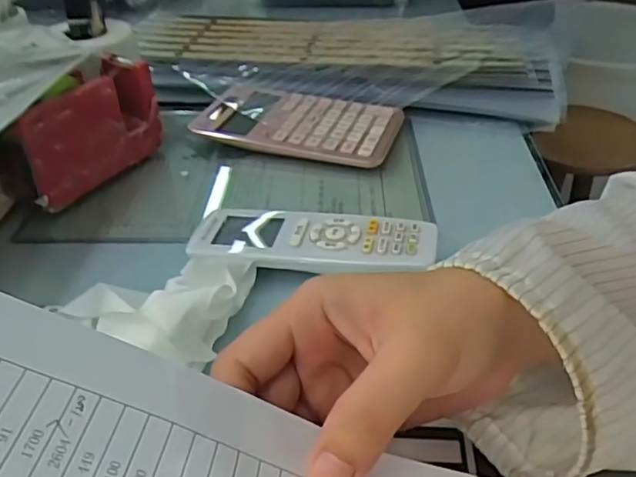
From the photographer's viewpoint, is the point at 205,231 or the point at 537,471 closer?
the point at 537,471

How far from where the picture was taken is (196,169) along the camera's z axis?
51.8 cm

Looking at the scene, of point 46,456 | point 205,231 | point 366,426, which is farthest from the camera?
point 205,231

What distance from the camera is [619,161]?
3.910 feet

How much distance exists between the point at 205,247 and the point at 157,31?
17.78 inches

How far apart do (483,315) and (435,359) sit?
3.0 cm

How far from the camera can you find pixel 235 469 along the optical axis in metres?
0.185

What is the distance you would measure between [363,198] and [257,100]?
0.174 metres

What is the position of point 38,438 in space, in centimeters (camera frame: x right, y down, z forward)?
(-7.8, 5.6, 16.6)

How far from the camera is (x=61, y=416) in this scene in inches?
6.81

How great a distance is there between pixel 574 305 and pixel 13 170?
1.266 feet

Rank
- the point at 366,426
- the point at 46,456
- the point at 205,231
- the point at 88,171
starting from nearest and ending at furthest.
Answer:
the point at 46,456, the point at 366,426, the point at 205,231, the point at 88,171

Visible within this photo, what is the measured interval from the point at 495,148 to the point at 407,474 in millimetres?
408

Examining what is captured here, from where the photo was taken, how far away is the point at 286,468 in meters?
0.195

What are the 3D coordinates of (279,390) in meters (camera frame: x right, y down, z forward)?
(-0.014, 0.057, 0.223)

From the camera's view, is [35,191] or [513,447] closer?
[513,447]

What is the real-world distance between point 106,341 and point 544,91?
49.4 centimetres

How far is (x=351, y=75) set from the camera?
0.599 metres

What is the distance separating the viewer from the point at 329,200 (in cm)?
46.7

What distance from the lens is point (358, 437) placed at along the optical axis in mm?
185

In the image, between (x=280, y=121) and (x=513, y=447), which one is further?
(x=280, y=121)

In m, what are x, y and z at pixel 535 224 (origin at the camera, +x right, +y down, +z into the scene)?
(0.093, -0.006, 0.256)

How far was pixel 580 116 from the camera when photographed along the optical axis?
1206mm
